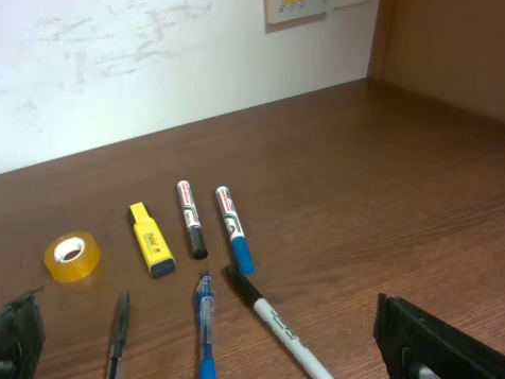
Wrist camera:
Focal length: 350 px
**Question:** How much approach distance remains between the fingertips and the yellow highlighter seen at (157, 255)? Answer in meters.
**Answer:** 0.207 m

**Question:** From the wrist camera view, is the yellow highlighter seen at (157, 255) on the gripper's left side? (yes/no)
**Answer:** yes

